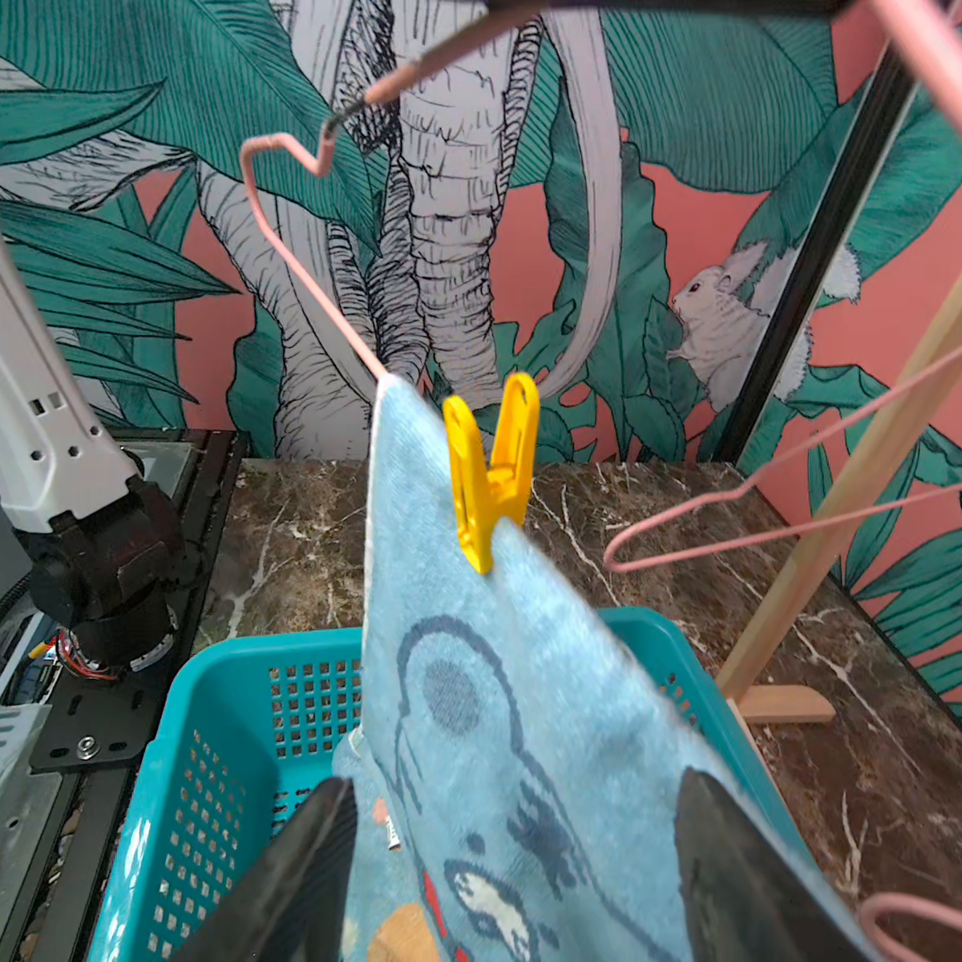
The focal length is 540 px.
[request] Should the gripper go up or down in the frame to retreat from the yellow clothespin located at <491, 489>?
[reply] down
[request] Answer up or down. In the frame, which way is the yellow clothespin located at <491, 489> from the towel located at <523, 753>?
[reply] up
